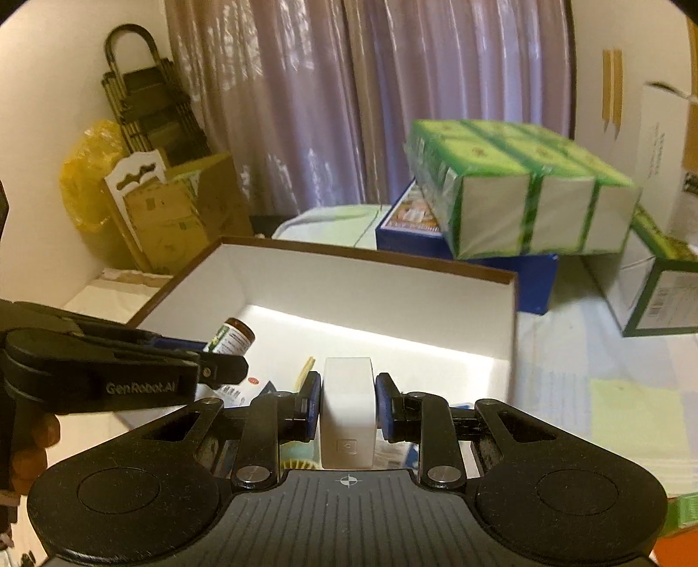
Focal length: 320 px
Input: Need to know the nearer one: the plain white block @ (347, 415) or the folded stepladder @ (148, 105). Return JSON.
Output: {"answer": "plain white block"}
Input: I'd like to know how much farther the yellow bag @ (87, 175) is than the blue box @ (536, 285) from where the camera is. Measure in millimetres. Return JSON.
Output: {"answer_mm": 584}
Input: Tell me the distance from the camera to the point at (527, 55). Measure in millimetres. Return JSON.
Output: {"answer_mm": 818}
Input: I need to know if the point at (508, 166) is closer than 150 mm to the camera. Return JSON.
Output: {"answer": false}
Input: Which is closest to the camera between the point at (420, 350) and the point at (562, 82)? Return JSON.
Output: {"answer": "point at (420, 350)"}
Input: Camera-to-point at (79, 293) range, in millimetres? Return JSON.
Output: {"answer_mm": 1174}
Input: Depth of the point at (614, 303) from the viewer, in millimetres? Return JSON.
Output: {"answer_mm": 334}
Input: What is the distance between the camera and the point at (566, 290), in millimetres? Return JSON.
Output: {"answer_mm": 390}
